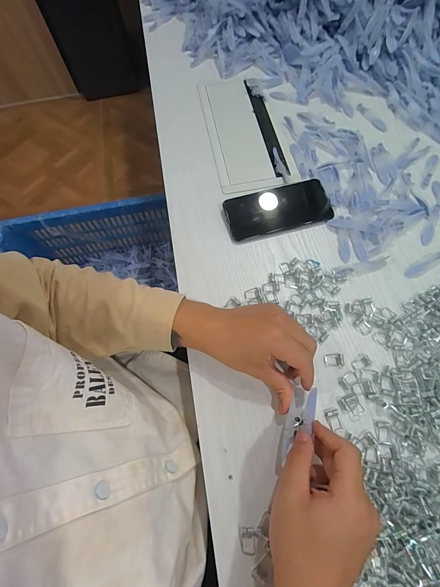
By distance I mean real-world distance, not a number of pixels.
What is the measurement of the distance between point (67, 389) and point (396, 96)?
2.384ft

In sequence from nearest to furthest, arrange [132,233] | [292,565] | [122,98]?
[292,565] < [132,233] < [122,98]

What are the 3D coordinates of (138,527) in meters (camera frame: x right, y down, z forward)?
(-0.078, 0.223, 0.290)

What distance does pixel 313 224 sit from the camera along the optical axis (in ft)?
1.550

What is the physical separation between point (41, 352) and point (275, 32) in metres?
0.772

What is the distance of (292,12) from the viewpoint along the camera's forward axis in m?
0.631

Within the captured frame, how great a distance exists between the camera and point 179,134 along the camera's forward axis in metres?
0.573

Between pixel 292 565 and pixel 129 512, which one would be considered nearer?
pixel 292 565

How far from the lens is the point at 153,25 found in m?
0.747

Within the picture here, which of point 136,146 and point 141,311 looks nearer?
point 141,311

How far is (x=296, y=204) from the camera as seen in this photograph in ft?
1.575

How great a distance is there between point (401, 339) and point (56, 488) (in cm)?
40.8

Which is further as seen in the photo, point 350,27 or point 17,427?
point 350,27

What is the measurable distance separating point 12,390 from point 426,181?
62.2 cm

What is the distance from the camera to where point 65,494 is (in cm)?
26.7

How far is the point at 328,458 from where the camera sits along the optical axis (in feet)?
0.981

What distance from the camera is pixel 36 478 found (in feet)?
0.832

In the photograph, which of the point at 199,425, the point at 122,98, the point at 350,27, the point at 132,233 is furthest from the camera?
the point at 122,98

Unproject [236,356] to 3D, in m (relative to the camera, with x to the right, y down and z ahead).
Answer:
(0.019, 0.070, 0.340)

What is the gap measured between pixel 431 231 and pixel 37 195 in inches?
68.65

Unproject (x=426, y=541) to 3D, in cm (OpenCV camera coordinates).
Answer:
(20.0, 24.0, 29.4)

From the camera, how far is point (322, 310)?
406mm

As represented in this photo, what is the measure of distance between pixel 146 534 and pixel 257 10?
0.912m
